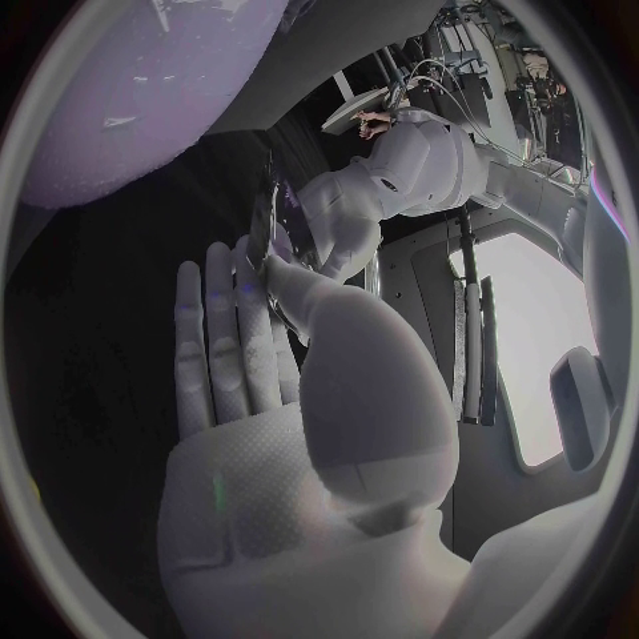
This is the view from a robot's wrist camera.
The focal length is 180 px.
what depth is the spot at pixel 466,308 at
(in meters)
Approximately 0.46 meters
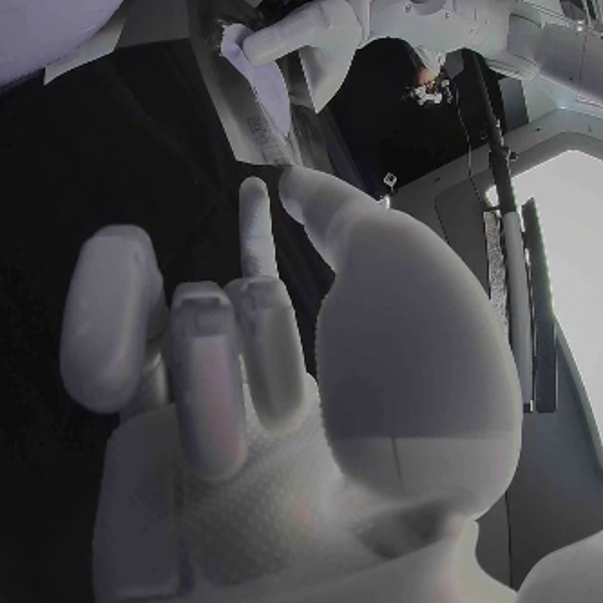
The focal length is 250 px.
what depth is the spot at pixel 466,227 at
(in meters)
Approximately 1.80 meters
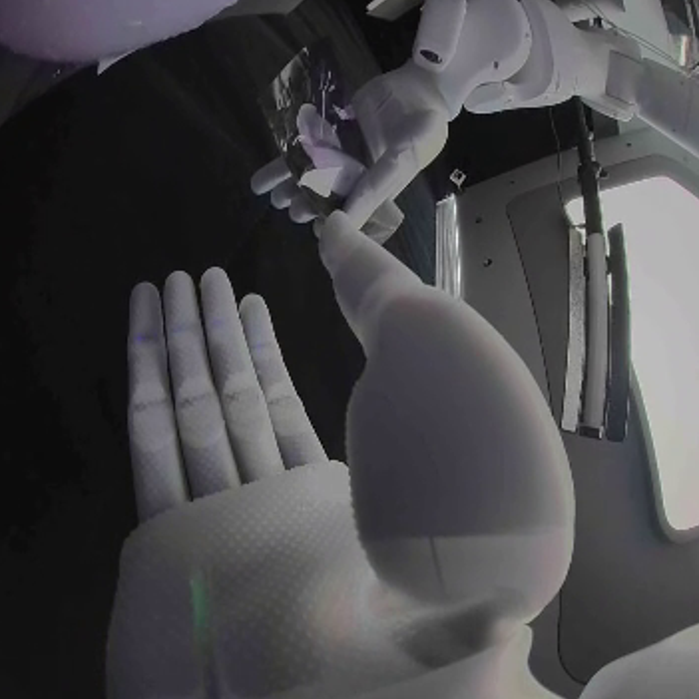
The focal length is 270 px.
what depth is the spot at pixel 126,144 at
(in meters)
Approximately 0.41 meters
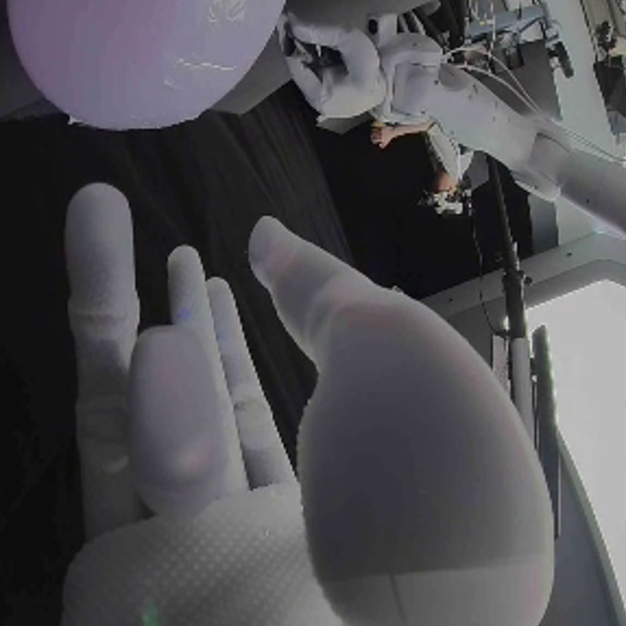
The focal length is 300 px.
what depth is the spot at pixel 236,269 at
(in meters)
Approximately 1.15 meters
